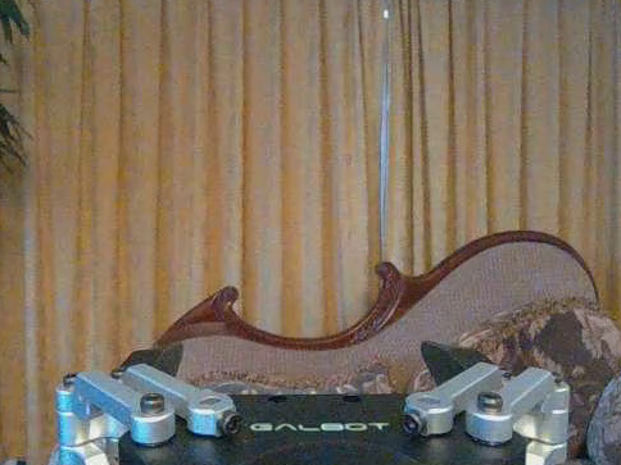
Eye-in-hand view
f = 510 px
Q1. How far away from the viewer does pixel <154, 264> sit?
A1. Looking through the camera, pixel <154, 264> is about 2.16 meters away.

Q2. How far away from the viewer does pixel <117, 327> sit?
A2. Looking through the camera, pixel <117, 327> is about 2.15 meters away.

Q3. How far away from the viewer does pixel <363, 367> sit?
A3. Looking through the camera, pixel <363, 367> is about 1.60 meters away.

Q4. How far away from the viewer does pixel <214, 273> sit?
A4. Looking through the camera, pixel <214, 273> is about 2.21 meters away.

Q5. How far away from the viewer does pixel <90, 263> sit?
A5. Looking through the camera, pixel <90, 263> is about 2.12 meters away.

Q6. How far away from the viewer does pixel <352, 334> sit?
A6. Looking through the camera, pixel <352, 334> is about 1.78 meters away.

